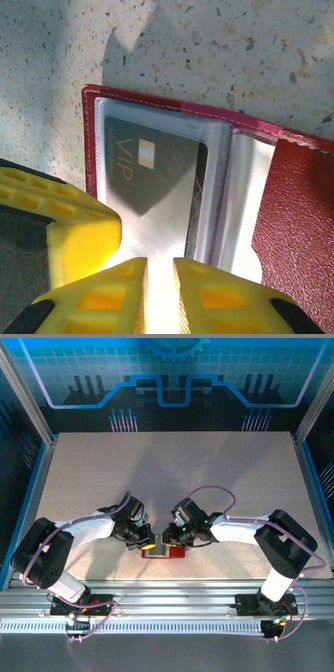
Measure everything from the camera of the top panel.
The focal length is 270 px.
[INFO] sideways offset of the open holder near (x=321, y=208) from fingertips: Right: 4.6 centimetres.
